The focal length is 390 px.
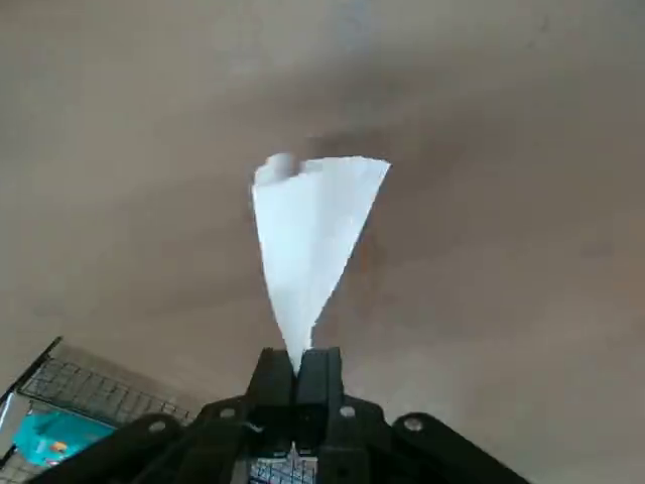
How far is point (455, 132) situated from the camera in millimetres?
278

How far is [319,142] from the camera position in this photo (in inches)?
11.24

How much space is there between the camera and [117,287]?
1.159ft

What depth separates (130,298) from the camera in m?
0.359

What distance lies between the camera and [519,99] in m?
0.266

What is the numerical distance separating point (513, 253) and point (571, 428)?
0.768 ft

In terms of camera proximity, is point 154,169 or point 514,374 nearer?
point 154,169

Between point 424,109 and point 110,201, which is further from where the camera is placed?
point 110,201

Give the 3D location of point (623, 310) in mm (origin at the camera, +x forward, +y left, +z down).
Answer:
(340, -262, 56)

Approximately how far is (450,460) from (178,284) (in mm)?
309

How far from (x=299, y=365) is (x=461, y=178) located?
0.214m

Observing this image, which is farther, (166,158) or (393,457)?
(166,158)

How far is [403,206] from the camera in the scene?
0.305 metres

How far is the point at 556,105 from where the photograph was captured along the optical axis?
0.267 metres

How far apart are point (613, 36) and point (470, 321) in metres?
0.234

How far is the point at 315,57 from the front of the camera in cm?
26.0

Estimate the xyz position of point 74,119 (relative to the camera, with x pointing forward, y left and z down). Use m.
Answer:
(0.285, 0.186, -0.094)
